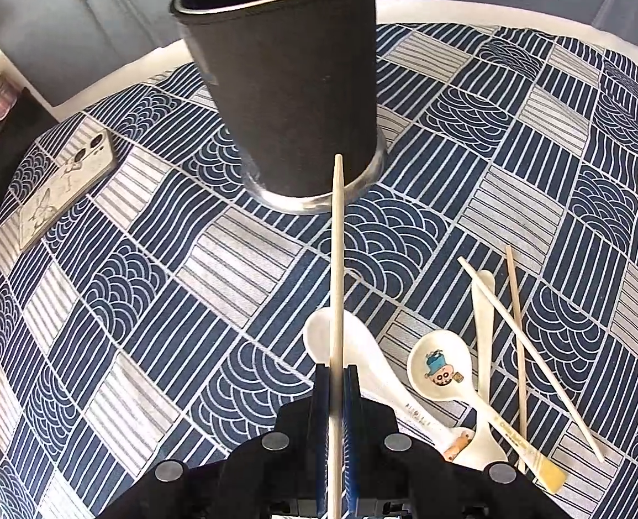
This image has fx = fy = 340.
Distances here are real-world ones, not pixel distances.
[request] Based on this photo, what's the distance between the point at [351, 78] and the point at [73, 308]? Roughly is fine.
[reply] 29 cm
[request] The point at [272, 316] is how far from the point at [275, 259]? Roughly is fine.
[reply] 4 cm
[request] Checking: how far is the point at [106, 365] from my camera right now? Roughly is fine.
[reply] 23 cm
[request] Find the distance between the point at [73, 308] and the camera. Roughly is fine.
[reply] 25 cm
